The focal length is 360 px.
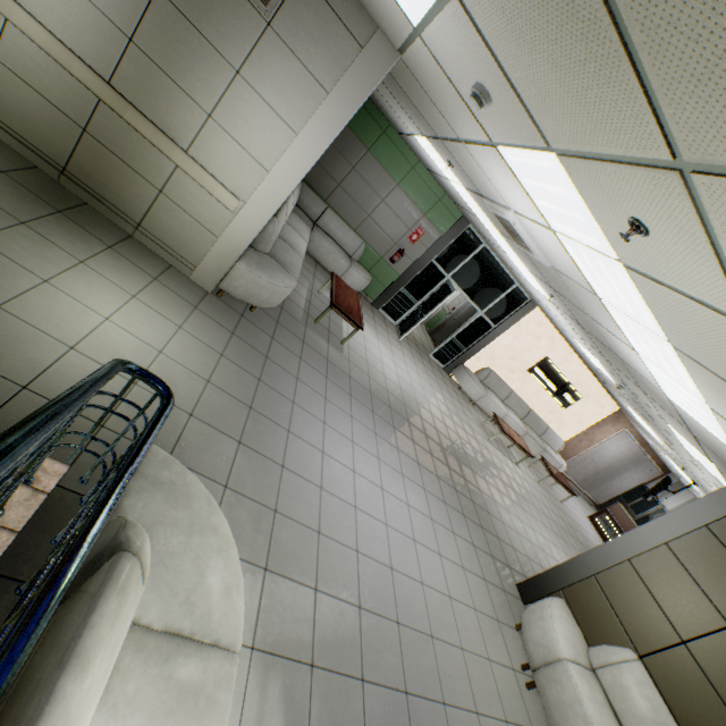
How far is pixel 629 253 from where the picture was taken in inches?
93.8

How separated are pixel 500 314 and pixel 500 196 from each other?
7.01m

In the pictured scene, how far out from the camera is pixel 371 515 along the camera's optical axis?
412cm

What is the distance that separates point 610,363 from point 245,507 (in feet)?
22.2

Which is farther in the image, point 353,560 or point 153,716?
point 353,560

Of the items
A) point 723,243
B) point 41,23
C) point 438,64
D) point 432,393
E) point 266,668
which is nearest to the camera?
point 723,243

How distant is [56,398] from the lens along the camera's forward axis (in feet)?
3.28

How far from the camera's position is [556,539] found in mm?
8773

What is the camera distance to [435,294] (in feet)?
33.3

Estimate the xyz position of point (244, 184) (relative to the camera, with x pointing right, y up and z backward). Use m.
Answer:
(-1.31, 1.97, -4.01)

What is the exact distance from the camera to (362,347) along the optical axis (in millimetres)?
7469

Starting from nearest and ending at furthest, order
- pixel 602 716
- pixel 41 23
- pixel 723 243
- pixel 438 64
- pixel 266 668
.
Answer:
pixel 723 243 → pixel 266 668 → pixel 438 64 → pixel 41 23 → pixel 602 716

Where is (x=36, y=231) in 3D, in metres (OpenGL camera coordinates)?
(-2.91, 1.17, -3.23)

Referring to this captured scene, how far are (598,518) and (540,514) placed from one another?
231 inches

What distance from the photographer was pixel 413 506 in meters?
4.92

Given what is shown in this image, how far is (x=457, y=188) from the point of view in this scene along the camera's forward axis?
6641 millimetres

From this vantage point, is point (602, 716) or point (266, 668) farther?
point (602, 716)

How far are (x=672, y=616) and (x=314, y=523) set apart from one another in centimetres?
440

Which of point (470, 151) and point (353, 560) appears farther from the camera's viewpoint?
point (470, 151)

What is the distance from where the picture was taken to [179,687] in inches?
57.4

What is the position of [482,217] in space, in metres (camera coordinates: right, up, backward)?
(2.19, 2.67, -6.64)

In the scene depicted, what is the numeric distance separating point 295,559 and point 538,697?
12.0 ft

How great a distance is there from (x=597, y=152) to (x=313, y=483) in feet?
11.3
